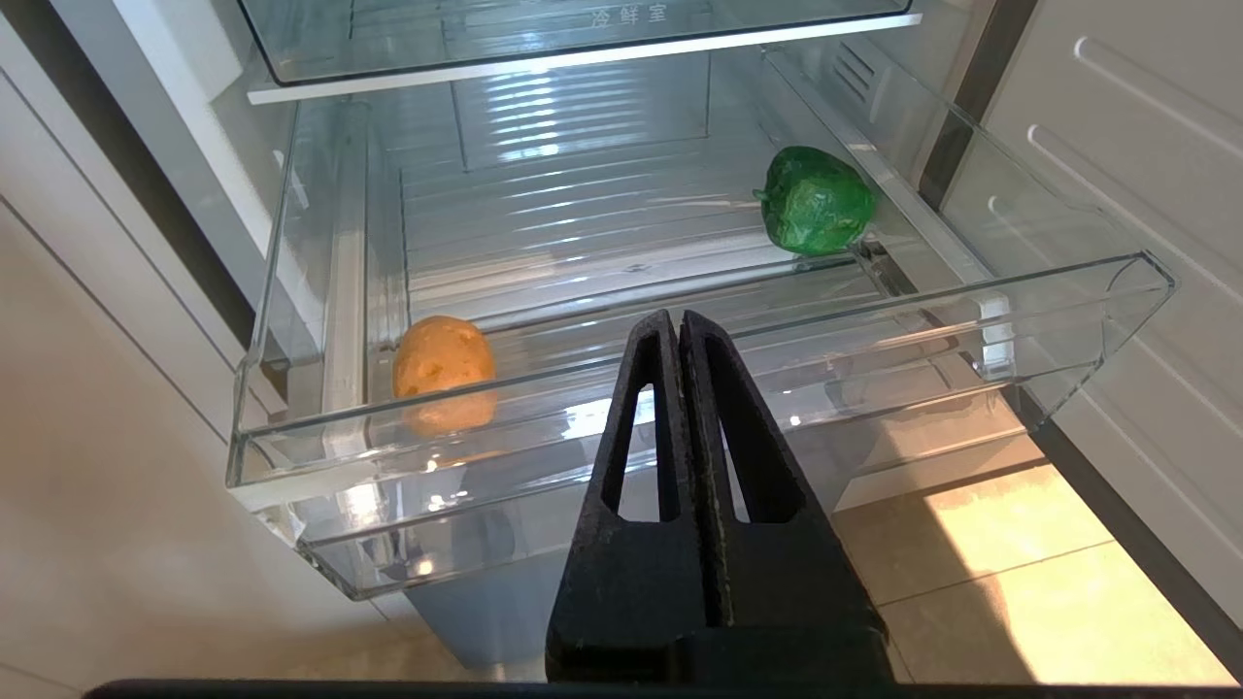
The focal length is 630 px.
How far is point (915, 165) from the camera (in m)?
0.501
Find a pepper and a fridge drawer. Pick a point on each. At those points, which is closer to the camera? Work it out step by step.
Pepper: at (818, 200), depth ≈ 46.1 cm
Fridge drawer: at (546, 241), depth ≈ 53.1 cm
Comparison: 46.1 < 53.1
Closer to the camera: pepper
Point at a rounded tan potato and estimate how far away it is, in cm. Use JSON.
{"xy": [442, 362], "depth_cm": 36.2}
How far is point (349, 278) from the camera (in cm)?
41.0
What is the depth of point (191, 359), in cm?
50.3
